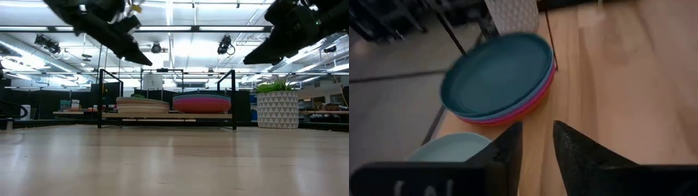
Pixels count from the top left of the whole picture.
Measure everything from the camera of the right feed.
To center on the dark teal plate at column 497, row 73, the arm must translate left.
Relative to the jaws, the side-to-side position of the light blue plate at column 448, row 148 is 4.8 inches to the left.
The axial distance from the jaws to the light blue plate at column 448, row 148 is 4.7 inches.
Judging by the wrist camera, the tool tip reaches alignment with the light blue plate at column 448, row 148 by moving down.
